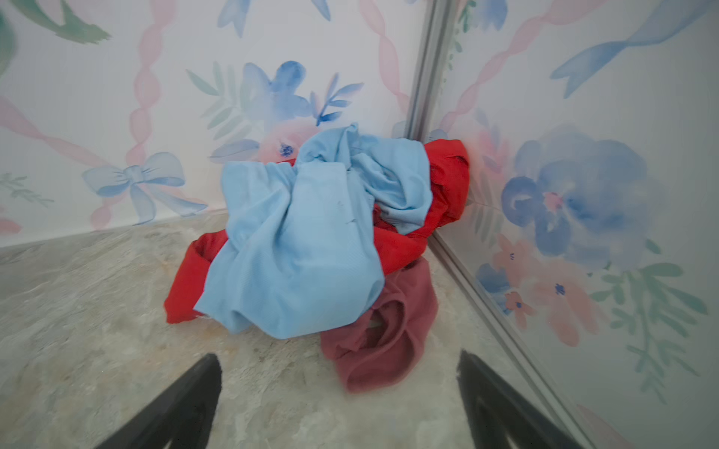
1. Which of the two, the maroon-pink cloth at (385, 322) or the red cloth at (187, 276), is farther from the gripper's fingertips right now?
The red cloth.
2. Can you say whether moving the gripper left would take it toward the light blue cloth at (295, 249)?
Yes.
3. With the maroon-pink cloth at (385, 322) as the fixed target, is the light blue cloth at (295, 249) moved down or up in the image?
Down.
